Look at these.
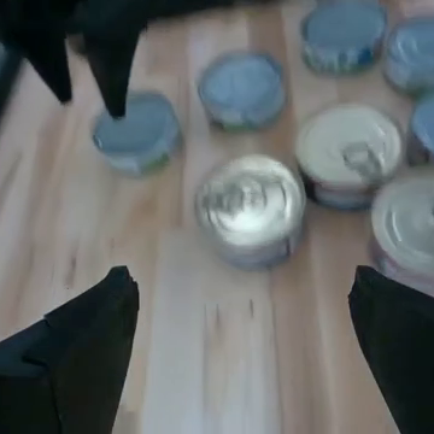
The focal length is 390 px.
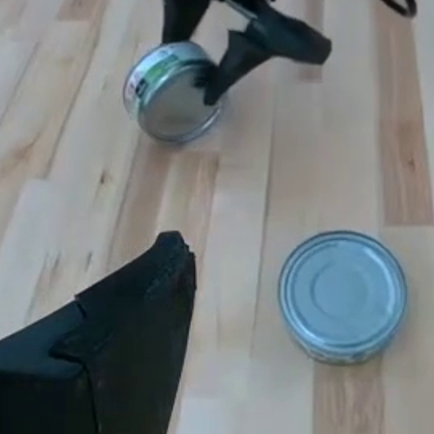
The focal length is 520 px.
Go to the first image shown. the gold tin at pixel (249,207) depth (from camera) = 11.8 inches.
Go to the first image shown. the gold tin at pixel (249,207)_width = 3.2 inches.
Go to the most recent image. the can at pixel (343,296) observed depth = 13.6 inches.
